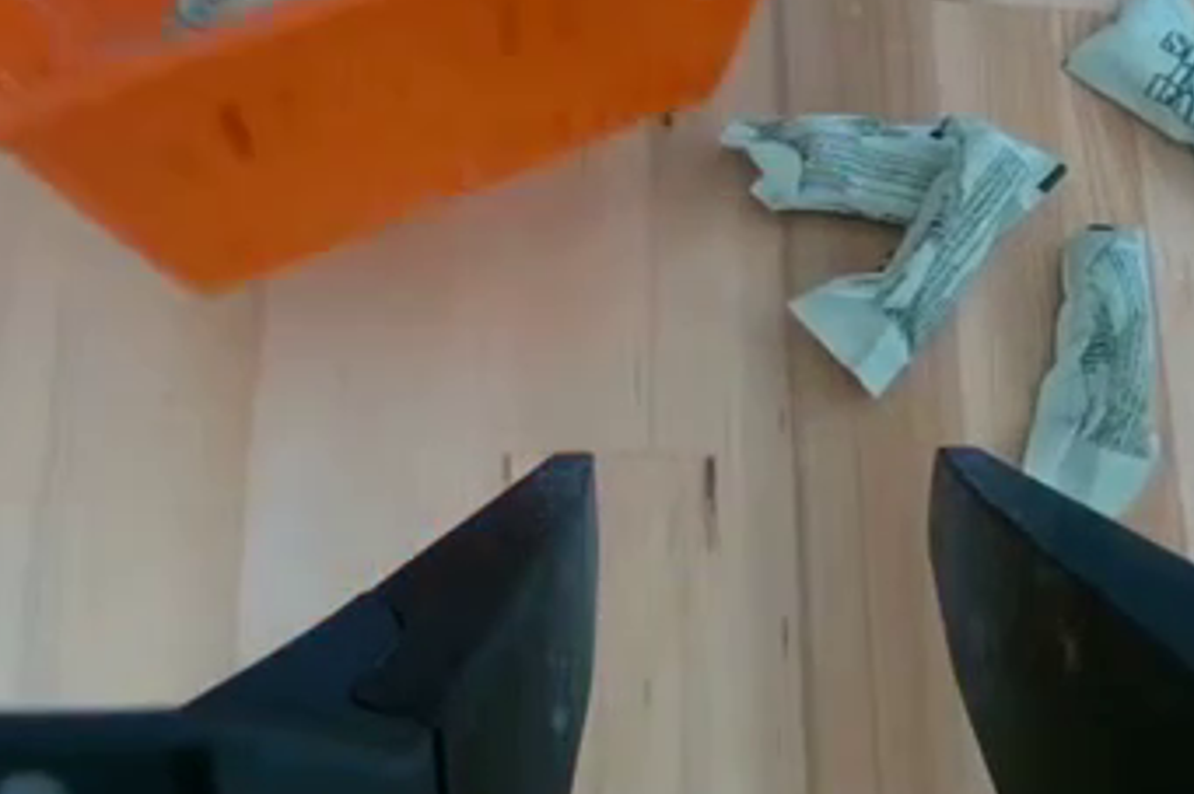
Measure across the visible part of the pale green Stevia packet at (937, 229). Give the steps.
Actual size ≈ 5.4 cm
Opposite edges: (831, 356), (1014, 140)
Size in pixels = √((1014 − 831)² + (356 − 140)²) = 283 px
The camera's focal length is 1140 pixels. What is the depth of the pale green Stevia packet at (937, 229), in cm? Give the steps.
Distance = focal length × actual size ÷ size in pixels = 1140 × 5.4 ÷ 283 = 21.8 cm
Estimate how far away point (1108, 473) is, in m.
0.215
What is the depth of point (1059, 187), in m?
0.236
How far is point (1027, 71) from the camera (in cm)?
24.3
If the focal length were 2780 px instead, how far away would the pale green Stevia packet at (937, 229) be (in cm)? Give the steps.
Distance = focal length × actual size ÷ size in pixels = 2780 × 5.4 ÷ 283 = 53.0 cm
